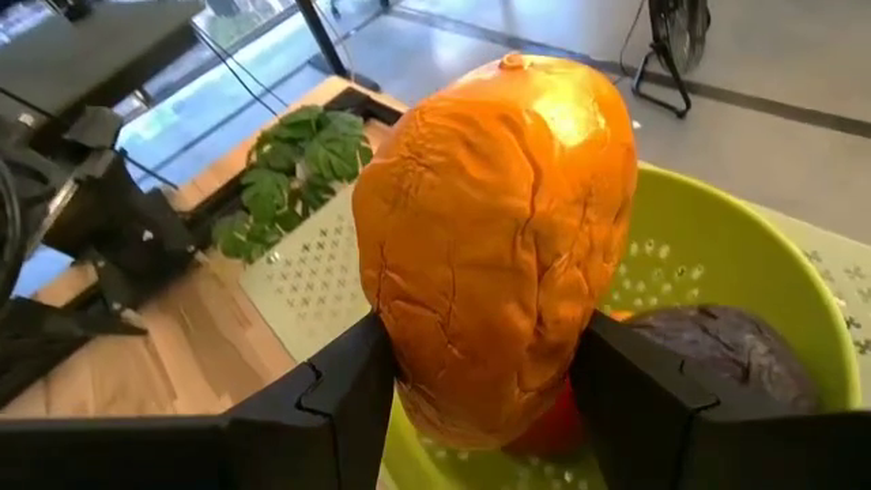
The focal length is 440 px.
Q1. Judging by the image, how wide do you think the orange oval fruit is (centimeters)? Reply in plain English.
A1. My estimate is 5.3 centimetres.

Q2. Measure longest side of the orange oval fruit. (Unit: centimeters) Reply in plain English.
A2. Maybe 8.4 centimetres.

Q3. Measure the green bowl @ (x=742, y=252) to the orange oval fruit @ (x=497, y=259), straight line. (Unit: centimeters) Reply in plain English.
A3. Around 12.6 centimetres.

Q4. Tell me the distance from the viewpoint to the green bowl. (Unit: centimeters) Reply in plain English.
A4. 15.5 centimetres.

